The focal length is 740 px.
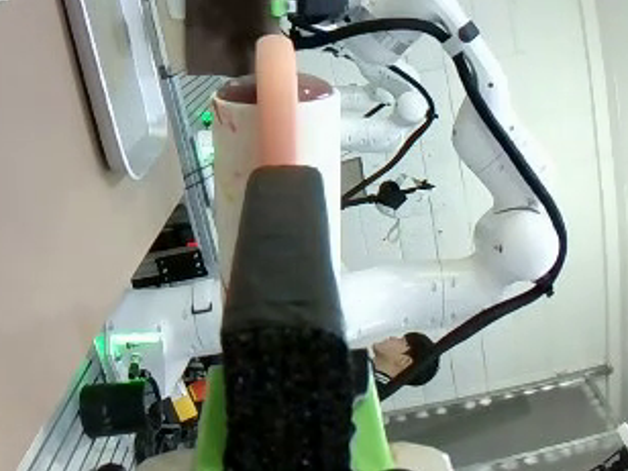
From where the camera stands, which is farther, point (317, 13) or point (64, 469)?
point (317, 13)

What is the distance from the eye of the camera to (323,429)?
0.110m

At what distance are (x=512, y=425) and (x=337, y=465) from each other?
4386mm

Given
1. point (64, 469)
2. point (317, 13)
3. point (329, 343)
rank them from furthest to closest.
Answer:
point (317, 13), point (64, 469), point (329, 343)

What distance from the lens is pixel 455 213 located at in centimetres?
406.7

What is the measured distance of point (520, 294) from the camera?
106.5cm

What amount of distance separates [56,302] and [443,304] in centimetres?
61.1

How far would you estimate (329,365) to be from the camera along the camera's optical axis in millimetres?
111

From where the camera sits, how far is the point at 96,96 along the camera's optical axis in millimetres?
807

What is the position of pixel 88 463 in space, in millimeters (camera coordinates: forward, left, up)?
(956, 302, -319)

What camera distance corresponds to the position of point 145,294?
3.807ft

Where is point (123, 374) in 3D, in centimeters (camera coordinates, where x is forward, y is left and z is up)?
(111.4, 29.2, -21.9)

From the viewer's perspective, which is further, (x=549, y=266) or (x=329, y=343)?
(x=549, y=266)

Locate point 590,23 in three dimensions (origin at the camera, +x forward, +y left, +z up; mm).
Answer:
(3725, -1522, 1111)

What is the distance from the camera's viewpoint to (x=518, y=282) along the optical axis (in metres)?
1.055

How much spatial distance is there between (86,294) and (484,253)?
0.589 metres

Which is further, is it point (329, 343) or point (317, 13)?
point (317, 13)

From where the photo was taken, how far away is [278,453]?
10.9cm

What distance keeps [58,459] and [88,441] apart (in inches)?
4.56

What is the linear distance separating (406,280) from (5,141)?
26.03 inches

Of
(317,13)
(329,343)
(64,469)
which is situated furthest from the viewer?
(317,13)

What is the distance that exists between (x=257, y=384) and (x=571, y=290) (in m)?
4.448

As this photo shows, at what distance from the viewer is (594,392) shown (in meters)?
4.293
